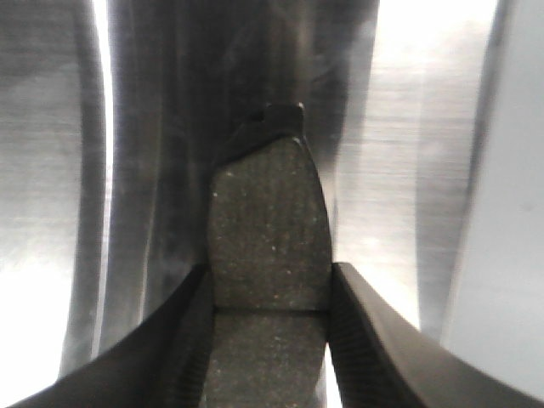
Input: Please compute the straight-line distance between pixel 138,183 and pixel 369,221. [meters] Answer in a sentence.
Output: Pixel 138,183 and pixel 369,221 sit about 0.080 meters from each other.
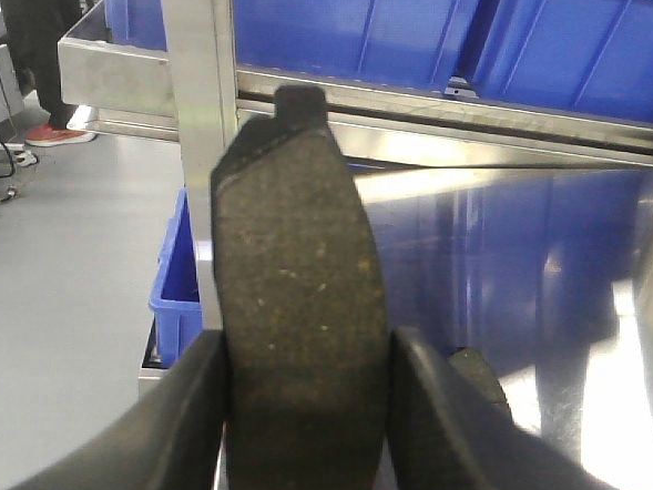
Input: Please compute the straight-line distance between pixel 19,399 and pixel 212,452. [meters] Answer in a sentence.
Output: Pixel 19,399 and pixel 212,452 sit about 1.437 meters from each other.
